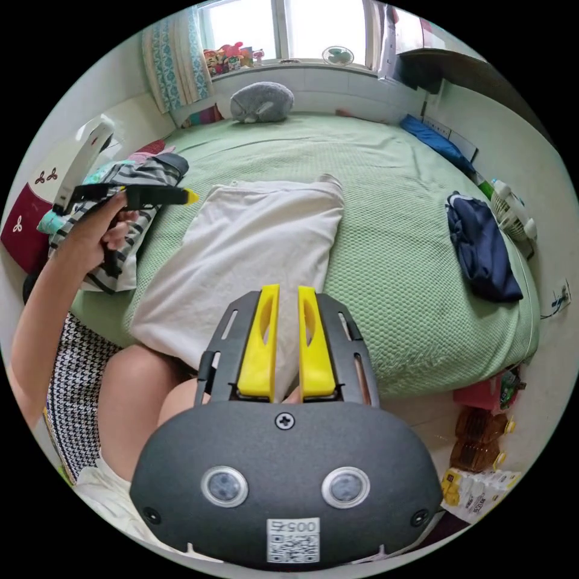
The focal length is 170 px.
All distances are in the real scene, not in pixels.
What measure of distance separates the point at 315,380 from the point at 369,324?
189mm

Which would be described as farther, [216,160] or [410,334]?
[216,160]

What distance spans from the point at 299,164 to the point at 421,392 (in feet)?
2.100

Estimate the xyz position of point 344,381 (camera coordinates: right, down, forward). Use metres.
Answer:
(0.022, 0.036, 0.061)

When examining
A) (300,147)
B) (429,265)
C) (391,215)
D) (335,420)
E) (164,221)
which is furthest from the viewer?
(300,147)

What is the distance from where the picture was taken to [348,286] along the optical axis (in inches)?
9.68

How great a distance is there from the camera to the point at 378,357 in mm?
211

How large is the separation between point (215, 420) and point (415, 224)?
0.427 m

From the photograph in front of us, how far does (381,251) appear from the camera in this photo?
26.8cm

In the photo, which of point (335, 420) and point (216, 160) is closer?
point (335, 420)

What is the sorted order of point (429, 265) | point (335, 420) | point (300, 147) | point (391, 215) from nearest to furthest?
point (335, 420), point (429, 265), point (391, 215), point (300, 147)

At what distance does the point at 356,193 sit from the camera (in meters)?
0.331

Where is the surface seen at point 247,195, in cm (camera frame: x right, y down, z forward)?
(-9.7, -21.1, 32.4)

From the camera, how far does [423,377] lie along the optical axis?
21.2cm

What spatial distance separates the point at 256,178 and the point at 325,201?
23.8cm

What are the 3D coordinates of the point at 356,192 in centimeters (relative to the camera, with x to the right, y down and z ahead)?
(14.8, -23.3, 33.4)

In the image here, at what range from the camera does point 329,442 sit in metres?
0.039

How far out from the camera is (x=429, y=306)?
22.3cm

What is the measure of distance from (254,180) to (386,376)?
52.9 centimetres

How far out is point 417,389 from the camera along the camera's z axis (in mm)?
217

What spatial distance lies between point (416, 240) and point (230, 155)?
67.1cm

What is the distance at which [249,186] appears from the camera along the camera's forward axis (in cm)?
37.5

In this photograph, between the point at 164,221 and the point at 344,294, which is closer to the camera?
the point at 344,294
